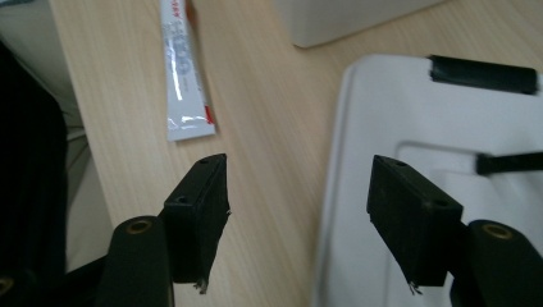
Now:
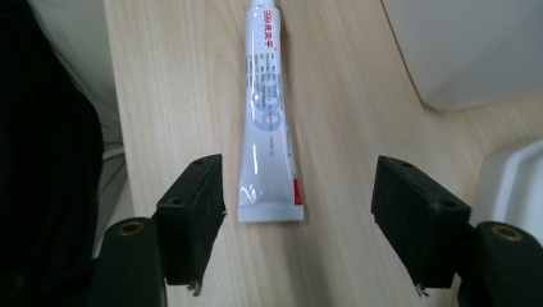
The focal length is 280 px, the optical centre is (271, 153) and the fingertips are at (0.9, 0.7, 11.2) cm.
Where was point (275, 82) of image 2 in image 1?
[184, 40]
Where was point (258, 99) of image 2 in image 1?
[172, 53]
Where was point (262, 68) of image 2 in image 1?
[173, 32]
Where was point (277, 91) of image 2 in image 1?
[185, 46]
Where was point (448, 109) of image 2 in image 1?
[309, 45]
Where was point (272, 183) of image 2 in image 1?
[189, 110]
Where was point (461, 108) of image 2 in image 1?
[320, 43]
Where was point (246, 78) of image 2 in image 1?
[163, 41]
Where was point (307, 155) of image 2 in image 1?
[217, 92]
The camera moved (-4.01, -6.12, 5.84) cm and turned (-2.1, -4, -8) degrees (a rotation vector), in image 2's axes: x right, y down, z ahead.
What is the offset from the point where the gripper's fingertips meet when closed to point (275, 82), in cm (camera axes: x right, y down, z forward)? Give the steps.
In image 1: (184, 40)
Lens distortion: small
Without the rotation = (184, 40) rotated by (2.1, 4, 8) degrees = (221, 20)
Disparity in y = 20 - 82 = -62 px
Pixels from centre = 20 - 153 = -133 px
Depth = (focal length · move down - pixels from centre · move ahead) / disparity = (280 · (-6.12) - (-133) · 5.84) / (-62) = (-1713.6 - (-776.72)) / (-62) = -936.88 / (-62) = 15.1 cm
Right of the camera = (x - centre x) · depth / focal length = (275 - 271) · 15.1 / 280 = 0.2 cm
Down from the camera = (y - centre y) · depth / focal length = (82 - 153) · 15.1 / 280 = -3.8 cm
Offset = (right, down, depth) - fingertips = (0.2, -3.8, 15.1) - (0.9, 0.7, 11.2) = (-0.7, -4.5, 3.9) cm
If I closed now, would that point be between the fingertips? no
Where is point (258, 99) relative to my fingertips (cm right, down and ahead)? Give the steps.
In image 1: (172, 53)
Lens distortion: small
Without the rotation = (172, 53) rotated by (2.1, 4, 8) degrees = (208, 32)
Disparity in y = 32 - 99 = -67 px
Pixels from centre = 32 - 153 = -121 px
Depth = (focal length · move down - pixels from centre · move ahead) / disparity = (280 · (-6.12) - (-121) · 5.84) / (-67) = (-1713.6 - (-706.64)) / (-67) = -1006.96 / (-67) = 15.0 cm
Right of the camera = (x - centre x) · depth / focal length = (258 - 271) · 15.0 / 280 = -0.7 cm
Down from the camera = (y - centre y) · depth / focal length = (99 - 153) · 15.0 / 280 = -2.9 cm
Offset = (right, down, depth) - fingertips = (-0.7, -2.9, 15.0) - (0.9, 0.7, 11.2) = (-1.6, -3.6, 3.8) cm
If I closed now, would that point be between the fingertips? no
